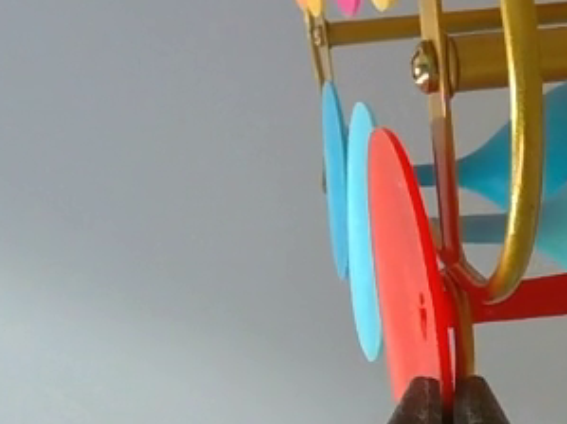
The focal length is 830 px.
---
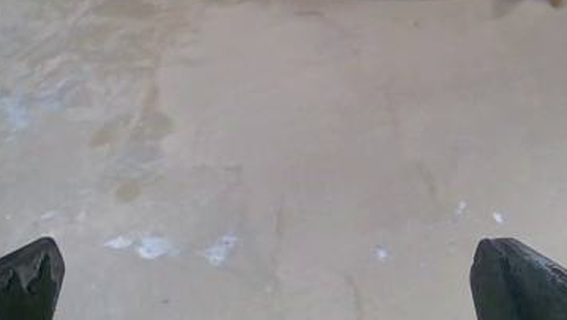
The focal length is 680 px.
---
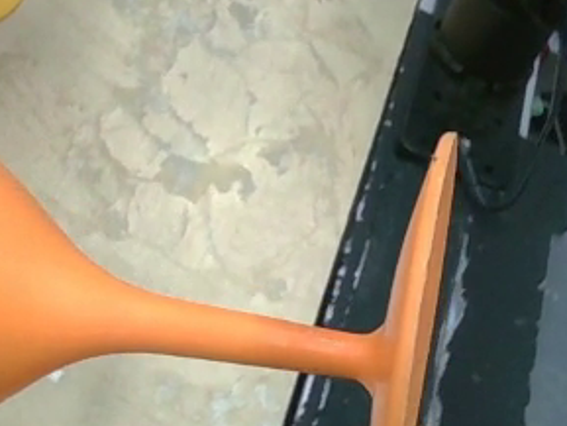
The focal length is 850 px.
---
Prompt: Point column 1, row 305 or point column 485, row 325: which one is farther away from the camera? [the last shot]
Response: point column 485, row 325

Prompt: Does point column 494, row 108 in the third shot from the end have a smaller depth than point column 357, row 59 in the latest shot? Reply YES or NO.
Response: NO

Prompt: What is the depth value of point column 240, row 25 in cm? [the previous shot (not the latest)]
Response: 43.0

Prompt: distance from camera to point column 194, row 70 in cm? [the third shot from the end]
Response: 69.2

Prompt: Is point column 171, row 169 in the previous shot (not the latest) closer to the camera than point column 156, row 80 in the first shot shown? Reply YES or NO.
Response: YES

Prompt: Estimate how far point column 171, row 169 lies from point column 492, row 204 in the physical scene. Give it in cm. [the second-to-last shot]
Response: 18.4

